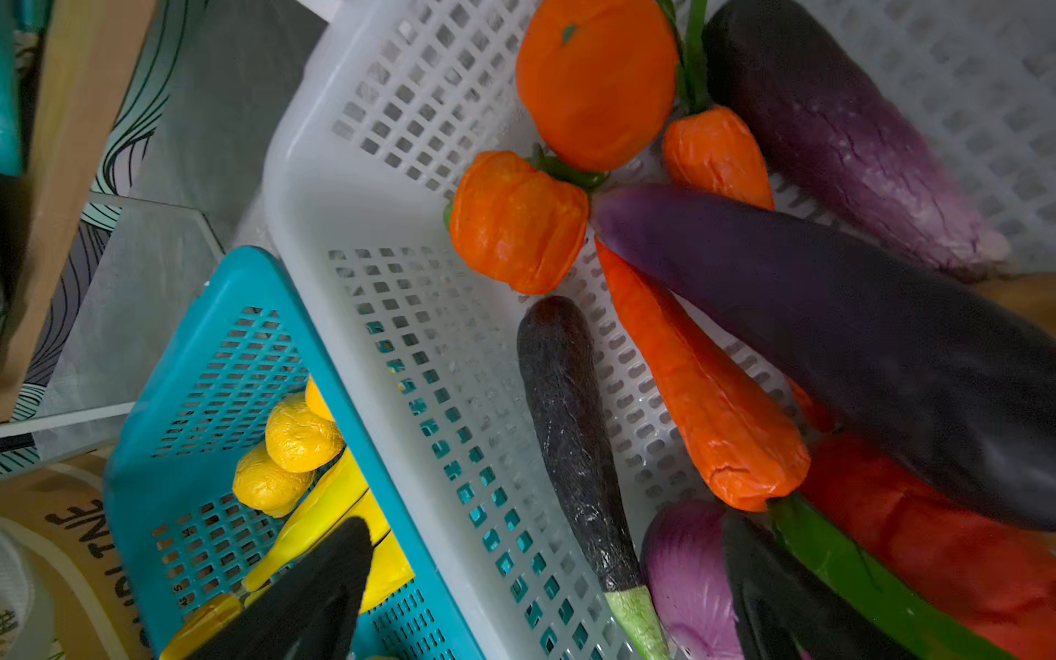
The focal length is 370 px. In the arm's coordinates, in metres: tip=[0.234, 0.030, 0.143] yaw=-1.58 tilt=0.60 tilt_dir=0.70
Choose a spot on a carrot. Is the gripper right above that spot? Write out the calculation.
Carrot: pixel (703, 400)
Spot straight below the gripper: (630, 413)
Offset right in the picture ~ 0.038 m
Offset up in the picture ~ 0.021 m
Picture right, in the arm's axes = (cos(yaw), sin(yaw)) = (cos(-1.58), sin(-1.58)) = (-0.009, -1.000)
Picture up, in the arm's axes = (-sin(yaw), cos(yaw)) = (1.000, -0.009)
Move = offset right * picture right + offset up * picture up = 0.038 * (-0.009, -1.000) + 0.021 * (1.000, -0.009) = (0.021, -0.038) m
New position = tip + move = (0.234, 0.030) + (0.021, -0.038) = (0.255, -0.008) m
Length of the move = sqrt(0.021**2 + (-0.038)**2) = 0.043 m
Lined up (within 0.02 m)? 0.043 >= 0.02, so no
